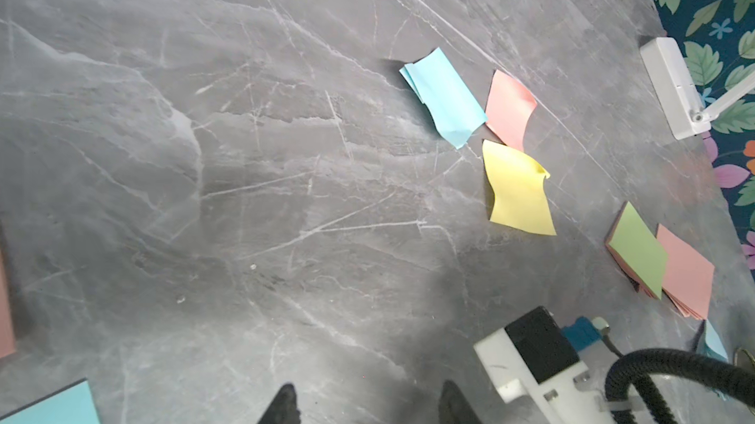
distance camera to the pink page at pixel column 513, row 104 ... 353 mm.
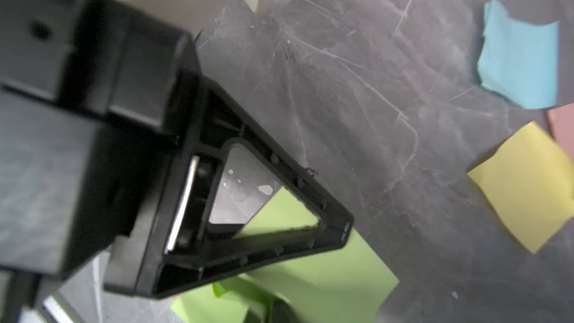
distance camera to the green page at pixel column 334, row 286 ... 103 mm.
